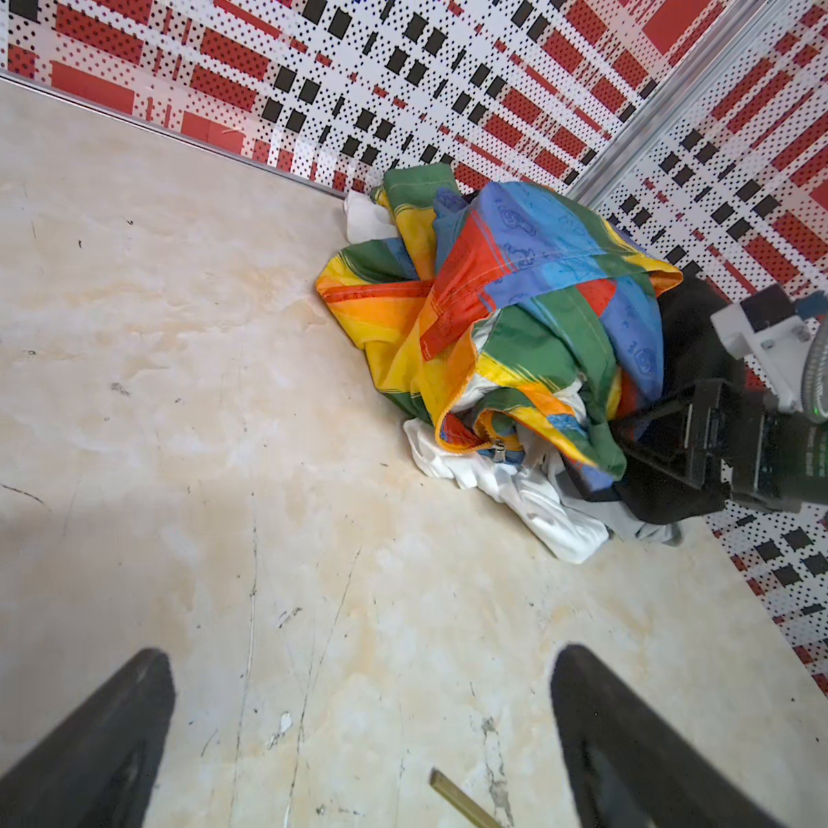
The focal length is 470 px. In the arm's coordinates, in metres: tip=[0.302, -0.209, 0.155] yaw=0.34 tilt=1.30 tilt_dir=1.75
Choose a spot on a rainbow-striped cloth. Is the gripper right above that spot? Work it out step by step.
Rainbow-striped cloth: pixel (497, 312)
Going straight down, the gripper lands at: (177, 794)
Offset right in the picture ≈ 0.127 m
Offset up in the picture ≈ 0.244 m
Picture right, in the arm's axes = (cos(yaw), sin(yaw)) = (cos(0.34), sin(0.34)) = (0.943, 0.333)
Picture up, in the arm's axes = (-sin(yaw), cos(yaw)) = (-0.333, 0.943)
Move = offset right · picture right + offset up · picture up = 0.127 · (0.943, 0.333) + 0.244 · (-0.333, 0.943) = (0.039, 0.272) m
Target = tip + move = (0.302, -0.209) + (0.039, 0.272) = (0.341, 0.063) m
Length of the move = √(0.039² + 0.272²) = 0.275 m
Lined up (within 0.02 m)? 0.275 ≥ 0.02, so no
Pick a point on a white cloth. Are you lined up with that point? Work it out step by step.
White cloth: pixel (570, 533)
Going straight down, the gripper lands at: (177, 794)
Offset right in the picture ≈ 0.269 m
Offset up in the picture ≈ 0.173 m
Picture right, in the arm's axes = (cos(yaw), sin(yaw)) = (cos(0.34), sin(0.34)) = (0.943, 0.333)
Picture up, in the arm's axes = (-sin(yaw), cos(yaw)) = (-0.333, 0.943)
Move = offset right · picture right + offset up · picture up = 0.269 · (0.943, 0.333) + 0.173 · (-0.333, 0.943) = (0.196, 0.253) m
Target = tip + move = (0.302, -0.209) + (0.196, 0.253) = (0.498, 0.044) m
Length of the move = √(0.196² + 0.253²) = 0.320 m
Lined up (within 0.02 m)? 0.320 ≥ 0.02, so no
